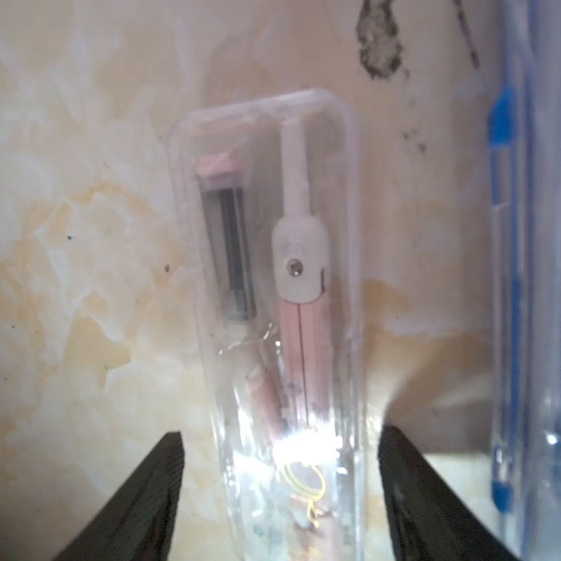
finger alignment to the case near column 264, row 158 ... 0.1 inches to the left / 3.0 inches up
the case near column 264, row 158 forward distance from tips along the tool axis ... 1.1 inches
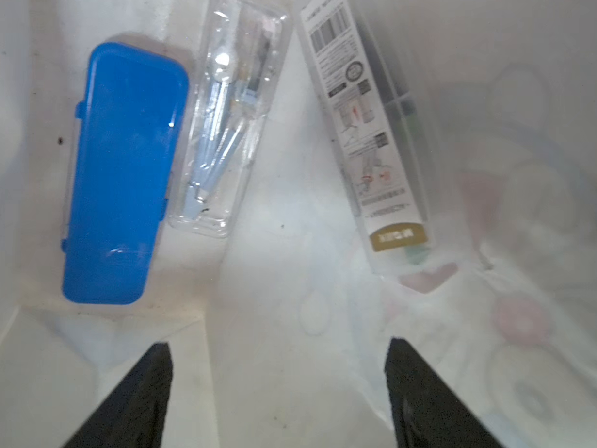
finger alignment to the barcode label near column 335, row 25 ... 1.1 inches to the right / 3.2 inches up
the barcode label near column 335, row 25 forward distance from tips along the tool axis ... 3.9 inches
